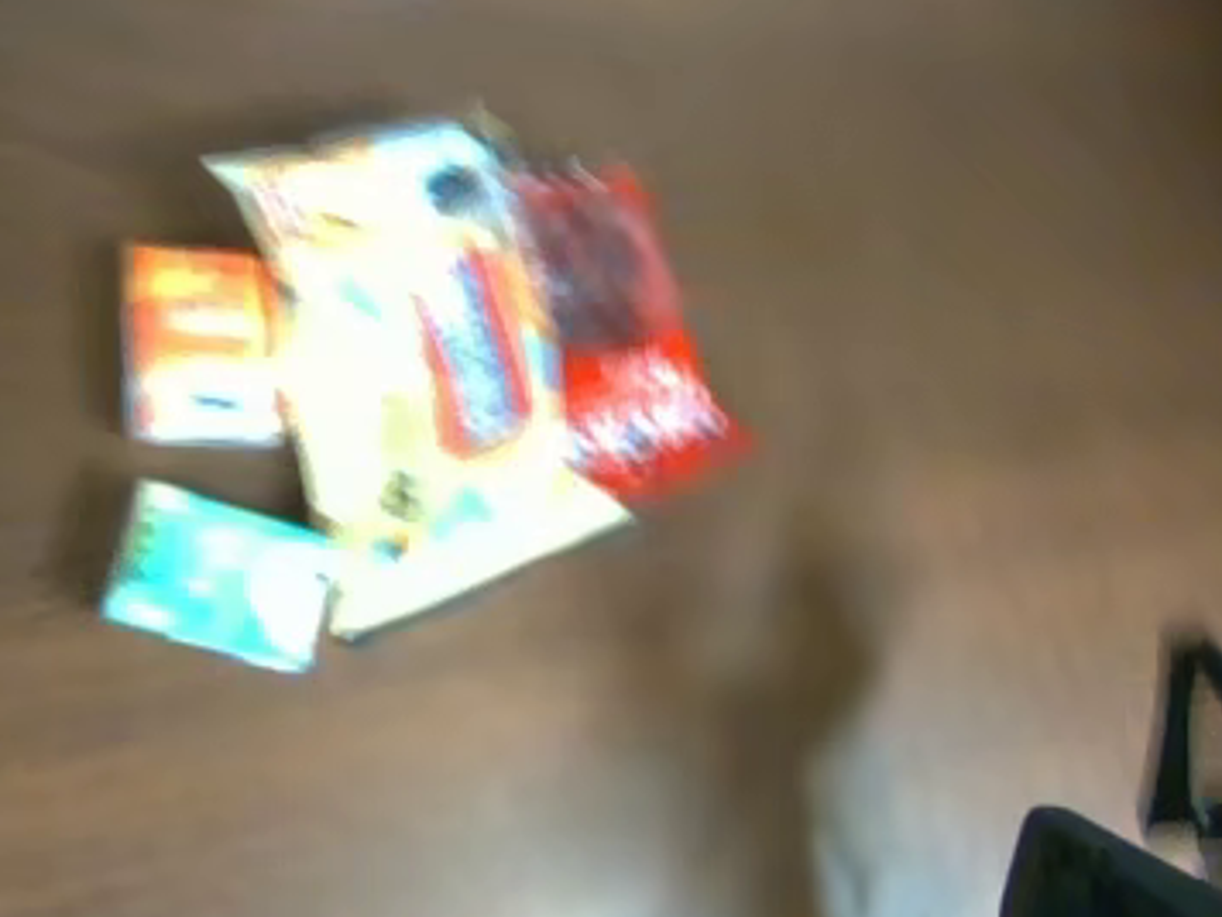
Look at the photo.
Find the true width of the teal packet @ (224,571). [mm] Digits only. 51
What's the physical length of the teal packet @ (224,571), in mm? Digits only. 79
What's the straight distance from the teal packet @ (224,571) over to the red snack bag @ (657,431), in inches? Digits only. 8.3
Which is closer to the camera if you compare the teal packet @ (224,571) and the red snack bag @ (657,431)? teal packet
